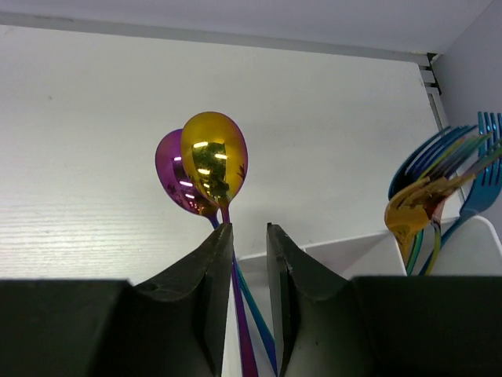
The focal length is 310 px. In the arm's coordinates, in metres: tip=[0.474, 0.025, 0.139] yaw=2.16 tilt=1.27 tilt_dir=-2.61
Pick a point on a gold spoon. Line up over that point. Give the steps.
Gold spoon: pixel (213, 161)
Going straight down, the gripper lands at: (225, 271)
Offset right in the picture ≈ -0.019 m
Offset up in the picture ≈ 0.038 m
Picture right, in the arm's axes = (cos(yaw), sin(yaw)) = (cos(2.16), sin(2.16)) = (-0.556, 0.831)
Picture up, in the arm's axes = (-sin(yaw), cos(yaw)) = (-0.831, -0.556)
Move = offset right × picture right + offset up × picture up = -0.019 × (-0.556, 0.831) + 0.038 × (-0.831, -0.556) = (-0.021, -0.037) m
New position = tip + move = (0.474, 0.025) + (-0.021, -0.037) = (0.453, -0.012) m
Distance to move = √((-0.021)² + (-0.037)²) = 0.043 m
Lined up already (within 0.02 m)? 0.043 ≥ 0.02, so no
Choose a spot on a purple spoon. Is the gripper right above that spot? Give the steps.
Purple spoon: pixel (174, 177)
Going straight down, the gripper lands at: (225, 271)
Offset right in the picture ≈ -0.039 m
Offset up in the picture ≈ 0.035 m
Picture right, in the arm's axes = (cos(yaw), sin(yaw)) = (cos(2.16), sin(2.16)) = (-0.556, 0.831)
Picture up, in the arm's axes = (-sin(yaw), cos(yaw)) = (-0.831, -0.556)
Move = offset right × picture right + offset up × picture up = -0.039 × (-0.556, 0.831) + 0.035 × (-0.831, -0.556) = (-0.007, -0.052) m
New position = tip + move = (0.474, 0.025) + (-0.007, -0.052) = (0.467, -0.027) m
Distance to move = √((-0.007)² + (-0.052)²) = 0.052 m
Lined up (within 0.02 m)? 0.052 ≥ 0.02, so no
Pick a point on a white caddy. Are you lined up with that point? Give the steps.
White caddy: pixel (345, 247)
Going straight down, the gripper lands at: (225, 271)
Offset right in the picture ≈ 0.071 m
Offset up in the picture ≈ 0.004 m
Picture right, in the arm's axes = (cos(yaw), sin(yaw)) = (cos(2.16), sin(2.16)) = (-0.556, 0.831)
Picture up, in the arm's axes = (-sin(yaw), cos(yaw)) = (-0.831, -0.556)
Move = offset right × picture right + offset up × picture up = 0.071 × (-0.556, 0.831) + 0.004 × (-0.831, -0.556) = (-0.043, 0.057) m
New position = tip + move = (0.474, 0.025) + (-0.043, 0.057) = (0.431, 0.082) m
Distance to move = √((-0.043)² + 0.057²) = 0.071 m
Lined up (within 0.02 m)? 0.071 ≥ 0.02, so no
